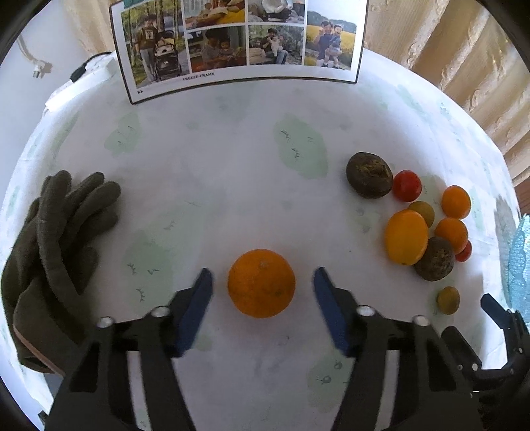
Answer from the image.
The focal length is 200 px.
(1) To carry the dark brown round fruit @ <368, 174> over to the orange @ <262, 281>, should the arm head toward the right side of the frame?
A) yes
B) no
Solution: B) no
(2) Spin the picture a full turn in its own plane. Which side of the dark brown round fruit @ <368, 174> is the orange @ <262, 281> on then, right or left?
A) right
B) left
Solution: B) left
